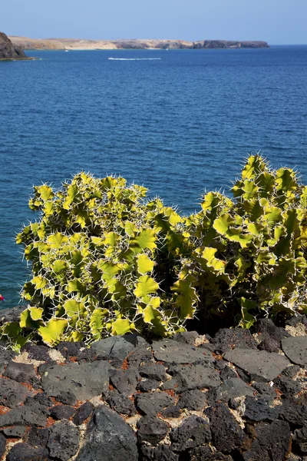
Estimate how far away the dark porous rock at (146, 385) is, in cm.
477.3
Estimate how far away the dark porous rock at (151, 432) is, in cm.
426.2
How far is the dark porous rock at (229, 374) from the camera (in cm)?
496.1
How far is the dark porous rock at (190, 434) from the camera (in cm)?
426.6
